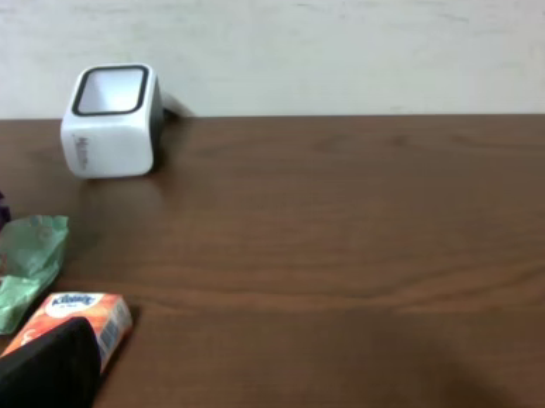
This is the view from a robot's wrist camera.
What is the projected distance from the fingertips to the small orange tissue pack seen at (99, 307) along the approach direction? 6.2 inches.
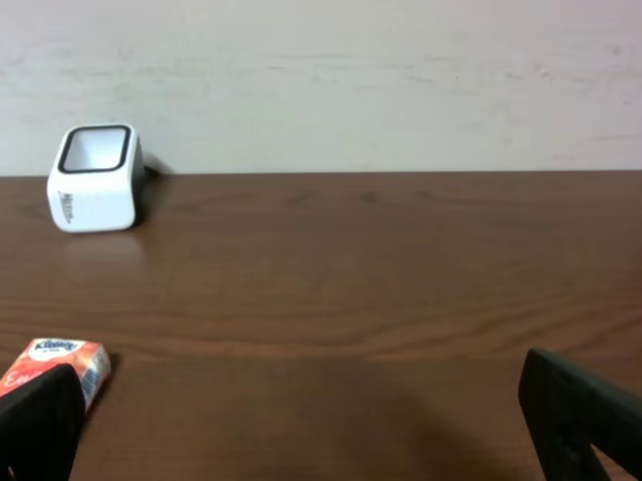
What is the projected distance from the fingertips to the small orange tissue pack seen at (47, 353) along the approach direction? 6.3 inches.
